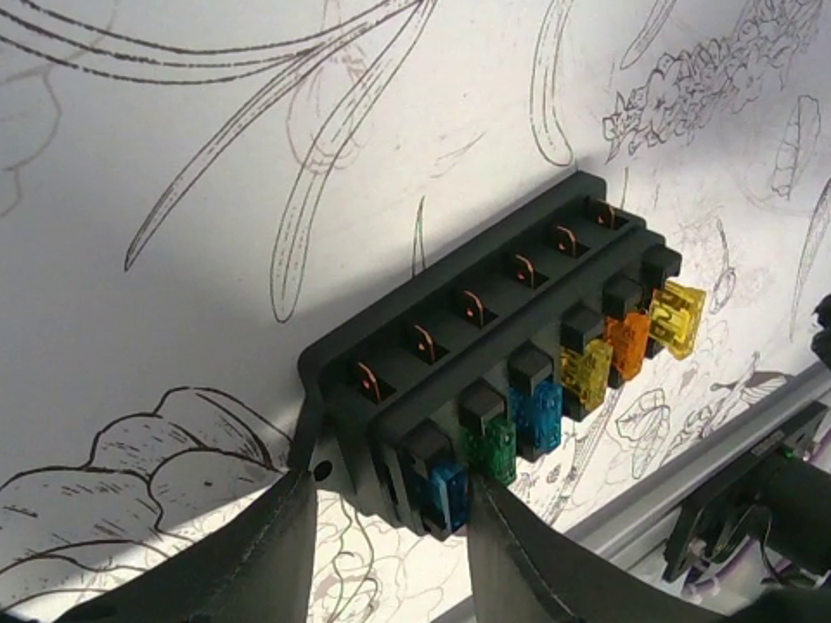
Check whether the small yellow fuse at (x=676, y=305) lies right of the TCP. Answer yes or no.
yes
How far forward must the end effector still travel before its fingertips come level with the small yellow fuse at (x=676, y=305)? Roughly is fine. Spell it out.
five centimetres
